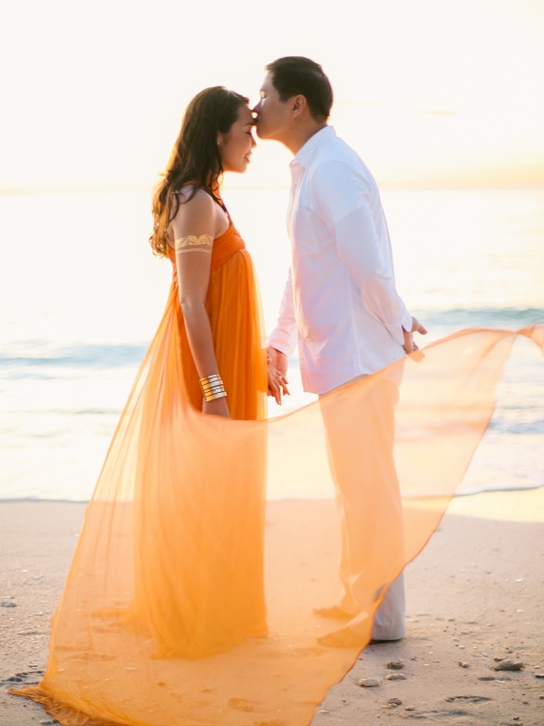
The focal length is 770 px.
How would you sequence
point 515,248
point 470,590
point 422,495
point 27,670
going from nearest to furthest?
1. point 422,495
2. point 27,670
3. point 470,590
4. point 515,248

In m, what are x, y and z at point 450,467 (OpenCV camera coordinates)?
(0.55, 0.32, 2.36)

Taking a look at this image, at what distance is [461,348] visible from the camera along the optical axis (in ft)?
8.06

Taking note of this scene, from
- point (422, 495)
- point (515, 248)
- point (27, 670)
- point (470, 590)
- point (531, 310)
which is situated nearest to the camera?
point (422, 495)

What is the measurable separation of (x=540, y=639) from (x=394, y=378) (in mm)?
1370

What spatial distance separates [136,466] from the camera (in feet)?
8.96

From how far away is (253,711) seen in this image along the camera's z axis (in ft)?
7.38

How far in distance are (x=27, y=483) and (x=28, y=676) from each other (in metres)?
3.25

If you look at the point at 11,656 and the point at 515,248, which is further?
the point at 515,248

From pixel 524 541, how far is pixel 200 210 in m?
2.85

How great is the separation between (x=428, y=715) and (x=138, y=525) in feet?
3.70

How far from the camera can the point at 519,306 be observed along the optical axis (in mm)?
17328

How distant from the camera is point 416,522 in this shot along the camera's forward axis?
91.7 inches

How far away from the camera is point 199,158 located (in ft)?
8.70

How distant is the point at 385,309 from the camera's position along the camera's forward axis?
2.76m

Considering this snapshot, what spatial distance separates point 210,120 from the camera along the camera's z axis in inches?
104

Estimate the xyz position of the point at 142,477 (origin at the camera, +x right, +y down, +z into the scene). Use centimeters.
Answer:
(-45, 40, 269)

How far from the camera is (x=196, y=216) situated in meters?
2.58

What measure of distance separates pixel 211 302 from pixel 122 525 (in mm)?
849

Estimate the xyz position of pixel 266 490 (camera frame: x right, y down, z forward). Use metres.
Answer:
(-0.02, 0.42, 2.51)

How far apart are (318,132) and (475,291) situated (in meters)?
16.7

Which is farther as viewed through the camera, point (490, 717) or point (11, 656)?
point (11, 656)
